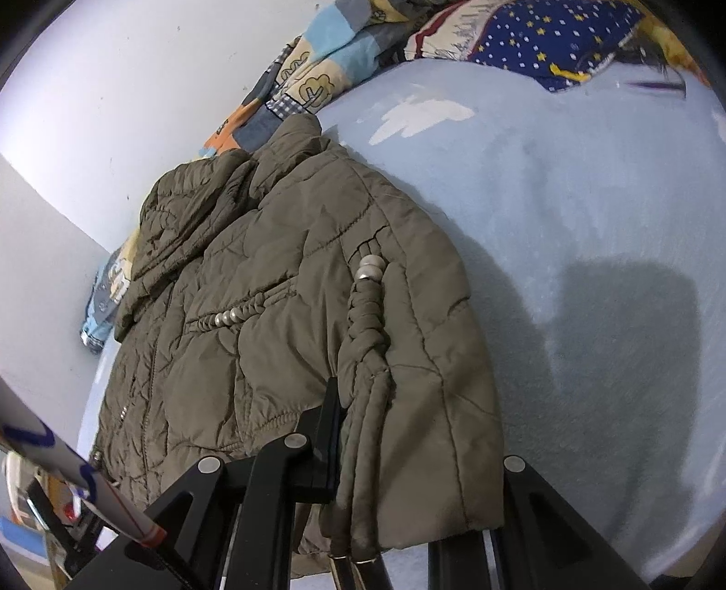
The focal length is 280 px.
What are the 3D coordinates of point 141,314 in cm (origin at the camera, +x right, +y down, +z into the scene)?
(-35.1, 2.5, 34.5)

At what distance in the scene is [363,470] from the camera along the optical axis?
6.0 cm

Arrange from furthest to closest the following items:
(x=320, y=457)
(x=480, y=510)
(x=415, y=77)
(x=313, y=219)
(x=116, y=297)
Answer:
1. (x=116, y=297)
2. (x=415, y=77)
3. (x=313, y=219)
4. (x=320, y=457)
5. (x=480, y=510)

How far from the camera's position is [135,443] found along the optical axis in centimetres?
16.6

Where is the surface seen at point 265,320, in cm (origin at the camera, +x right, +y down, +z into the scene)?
(-5.5, 1.4, 15.3)

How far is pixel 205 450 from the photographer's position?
0.407 ft

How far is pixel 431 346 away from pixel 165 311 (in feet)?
1.068

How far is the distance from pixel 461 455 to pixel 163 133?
1.355 m

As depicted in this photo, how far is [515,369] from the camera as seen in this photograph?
0.329ft

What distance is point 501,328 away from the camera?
11.3 centimetres

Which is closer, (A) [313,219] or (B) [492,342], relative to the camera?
(B) [492,342]

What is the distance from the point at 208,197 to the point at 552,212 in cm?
35.1

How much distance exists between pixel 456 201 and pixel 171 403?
9.51 inches

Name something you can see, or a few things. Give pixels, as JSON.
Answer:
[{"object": "star-print pillow", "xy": [545, 38]}, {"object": "white tube", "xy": [60, 454]}]

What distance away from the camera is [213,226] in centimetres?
28.8

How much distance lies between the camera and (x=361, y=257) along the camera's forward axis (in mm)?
136

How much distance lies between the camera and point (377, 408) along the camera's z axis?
7.5cm

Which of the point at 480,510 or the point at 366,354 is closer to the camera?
the point at 480,510
